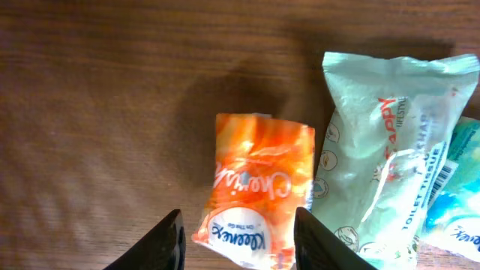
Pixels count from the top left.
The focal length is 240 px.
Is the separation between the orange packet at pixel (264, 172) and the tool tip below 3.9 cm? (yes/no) yes
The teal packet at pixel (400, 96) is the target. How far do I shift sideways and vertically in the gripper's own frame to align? right: 7.3 cm / up: 4.0 cm
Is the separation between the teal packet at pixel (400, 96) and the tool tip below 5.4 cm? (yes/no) no
